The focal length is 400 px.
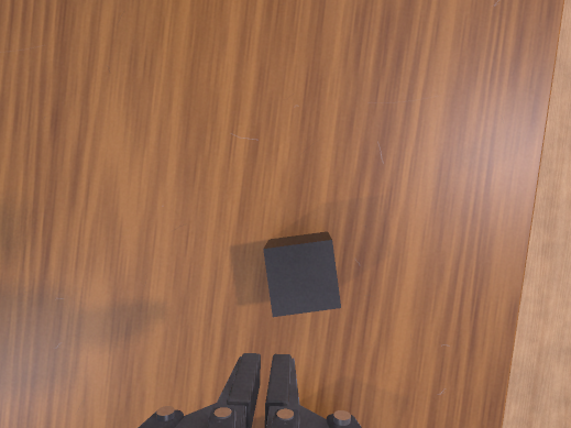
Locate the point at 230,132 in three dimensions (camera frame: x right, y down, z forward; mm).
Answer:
(-38, -56, 274)

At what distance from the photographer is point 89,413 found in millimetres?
293

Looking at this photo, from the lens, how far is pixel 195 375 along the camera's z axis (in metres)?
0.288

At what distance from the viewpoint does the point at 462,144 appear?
0.268 metres

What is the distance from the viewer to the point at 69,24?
0.896ft

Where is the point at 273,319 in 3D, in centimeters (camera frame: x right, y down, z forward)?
(-0.8, 7.4, 28.3)

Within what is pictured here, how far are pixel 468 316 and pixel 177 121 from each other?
243 mm

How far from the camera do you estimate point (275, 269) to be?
23.8cm

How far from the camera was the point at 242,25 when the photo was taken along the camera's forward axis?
26.8cm

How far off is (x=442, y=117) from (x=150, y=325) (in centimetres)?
24.9

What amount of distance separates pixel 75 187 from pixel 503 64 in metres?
0.306

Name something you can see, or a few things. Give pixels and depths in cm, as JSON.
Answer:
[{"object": "block", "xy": [302, 274], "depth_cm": 23.8}]

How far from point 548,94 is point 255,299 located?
0.247 metres

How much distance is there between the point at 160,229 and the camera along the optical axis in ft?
0.923

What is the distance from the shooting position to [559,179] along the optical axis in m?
0.873
